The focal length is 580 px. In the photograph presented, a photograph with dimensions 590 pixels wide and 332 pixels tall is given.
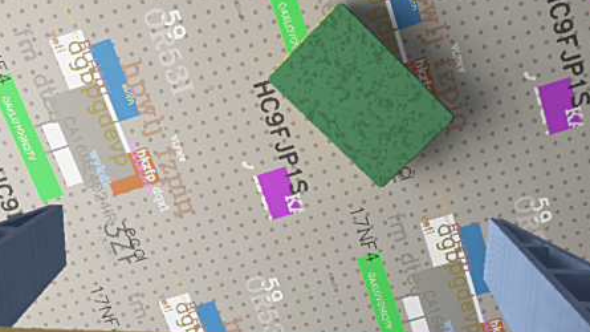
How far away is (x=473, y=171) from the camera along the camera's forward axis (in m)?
0.39

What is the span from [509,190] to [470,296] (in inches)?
3.22

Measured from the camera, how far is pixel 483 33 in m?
0.36

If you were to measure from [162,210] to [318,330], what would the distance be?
0.14 meters

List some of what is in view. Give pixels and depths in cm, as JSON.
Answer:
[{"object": "sponge", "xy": [361, 96], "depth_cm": 34.1}]

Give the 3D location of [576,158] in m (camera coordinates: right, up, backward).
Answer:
(0.188, 0.005, -0.383)

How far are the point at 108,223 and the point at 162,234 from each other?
3.8 centimetres

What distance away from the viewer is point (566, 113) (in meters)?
0.38

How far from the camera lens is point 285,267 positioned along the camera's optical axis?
413 millimetres

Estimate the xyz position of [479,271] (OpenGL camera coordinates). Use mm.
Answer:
(129, -74, -407)

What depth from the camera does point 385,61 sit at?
33.5cm

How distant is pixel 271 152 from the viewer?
0.39 meters

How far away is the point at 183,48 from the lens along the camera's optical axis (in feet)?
1.23

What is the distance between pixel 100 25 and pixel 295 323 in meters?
0.24

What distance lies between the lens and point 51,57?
0.38m
